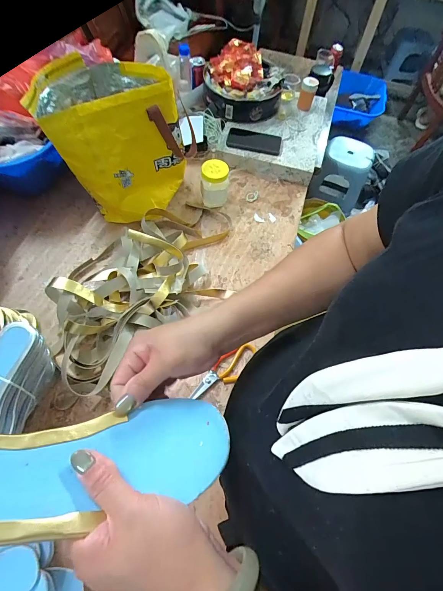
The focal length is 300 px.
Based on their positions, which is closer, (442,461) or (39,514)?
(442,461)

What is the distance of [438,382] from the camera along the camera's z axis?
12.5 centimetres

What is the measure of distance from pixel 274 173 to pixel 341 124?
1.623 m

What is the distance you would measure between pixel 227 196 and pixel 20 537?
2.724 ft

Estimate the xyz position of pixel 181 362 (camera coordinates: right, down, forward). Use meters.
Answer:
(-0.037, 0.061, 0.276)

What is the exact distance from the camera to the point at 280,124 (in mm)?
977

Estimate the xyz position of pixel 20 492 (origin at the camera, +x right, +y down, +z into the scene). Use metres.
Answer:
(-0.130, 0.128, 0.197)

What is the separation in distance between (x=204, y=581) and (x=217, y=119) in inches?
42.10

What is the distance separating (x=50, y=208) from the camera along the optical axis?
2.628 feet

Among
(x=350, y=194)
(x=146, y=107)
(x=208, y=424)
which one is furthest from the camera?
(x=350, y=194)

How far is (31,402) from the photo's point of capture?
0.529 m

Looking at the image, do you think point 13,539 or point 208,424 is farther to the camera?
point 208,424

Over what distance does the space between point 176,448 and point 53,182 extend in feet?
2.465

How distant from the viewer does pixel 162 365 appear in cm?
27.0

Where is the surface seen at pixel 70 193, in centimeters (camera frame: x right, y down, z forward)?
(-39.6, -26.9, 79.8)

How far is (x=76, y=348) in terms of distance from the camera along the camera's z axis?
65.5cm

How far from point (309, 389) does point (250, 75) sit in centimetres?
111.1

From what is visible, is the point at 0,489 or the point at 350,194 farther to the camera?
the point at 350,194

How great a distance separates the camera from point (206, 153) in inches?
37.57

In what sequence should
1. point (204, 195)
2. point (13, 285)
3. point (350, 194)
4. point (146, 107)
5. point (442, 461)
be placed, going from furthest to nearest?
1. point (350, 194)
2. point (204, 195)
3. point (13, 285)
4. point (146, 107)
5. point (442, 461)

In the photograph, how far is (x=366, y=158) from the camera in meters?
1.670

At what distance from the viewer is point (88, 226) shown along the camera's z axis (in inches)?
31.61

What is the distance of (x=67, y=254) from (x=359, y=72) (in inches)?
101.55
